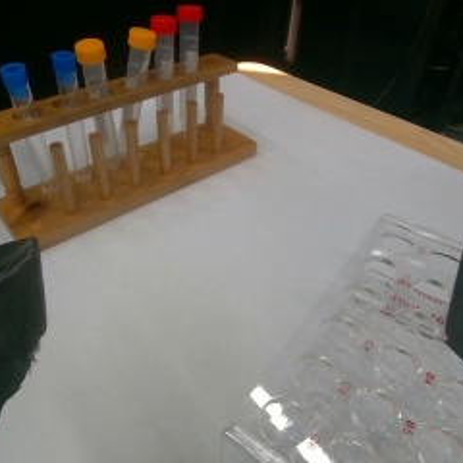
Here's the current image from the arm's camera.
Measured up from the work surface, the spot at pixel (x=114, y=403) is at 0 inches.
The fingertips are 5 inches off the work surface.
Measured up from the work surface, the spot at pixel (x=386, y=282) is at 3 inches.
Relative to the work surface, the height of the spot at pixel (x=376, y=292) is 3 inches.
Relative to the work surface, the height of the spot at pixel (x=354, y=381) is 3 inches.
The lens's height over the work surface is 9 inches.
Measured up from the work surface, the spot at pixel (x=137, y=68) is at 4 inches.
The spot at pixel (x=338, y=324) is 3 inches above the work surface.
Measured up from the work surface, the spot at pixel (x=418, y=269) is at 3 inches.
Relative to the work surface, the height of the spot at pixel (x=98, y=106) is 3 inches.
